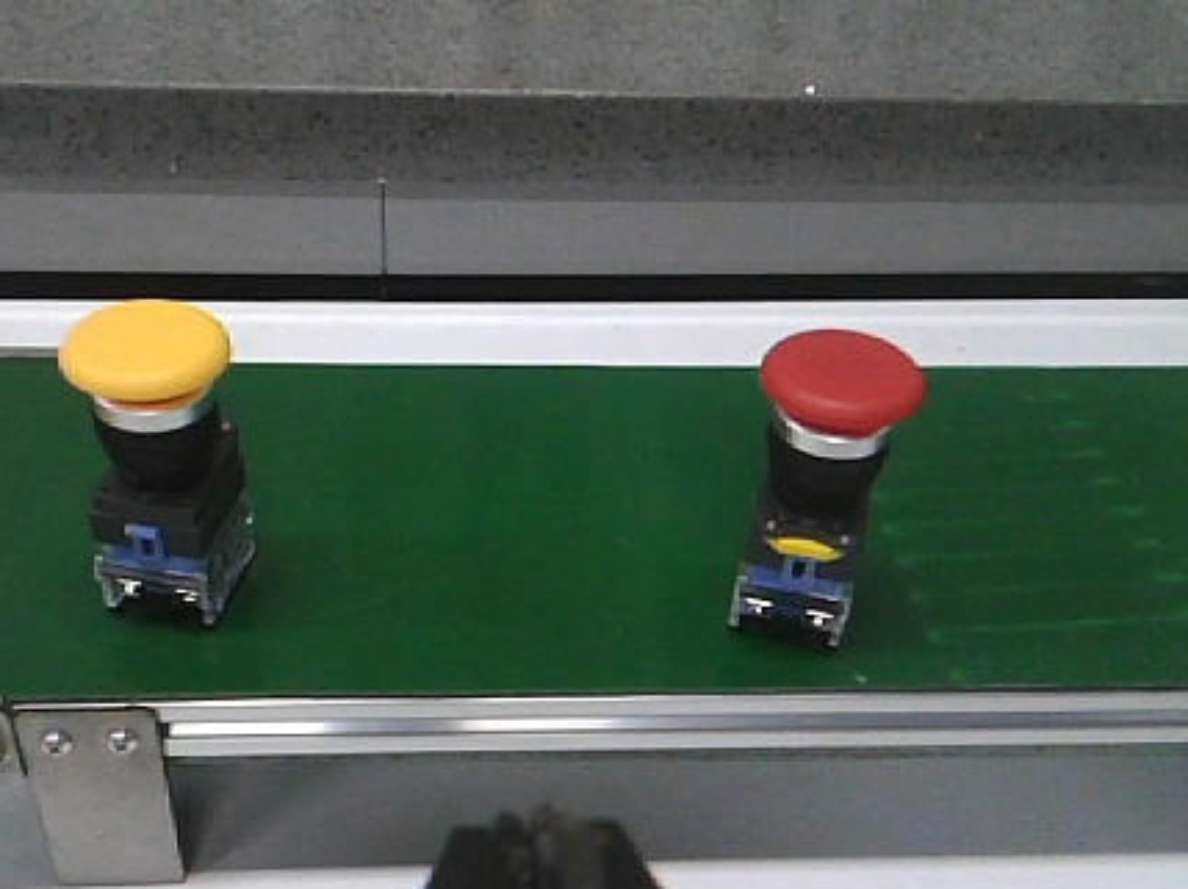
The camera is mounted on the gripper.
1. Suppose the frame were flipped horizontally; would the red button at pixel column 834, row 380 then be rightward of the yellow button at pixel column 139, row 347? Answer in JSON.
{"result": "no"}
2. After turning this image a quarter turn counterclockwise, is the red button at pixel column 834, row 380 above or below the yellow button at pixel column 139, row 347? Answer in JSON.
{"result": "above"}
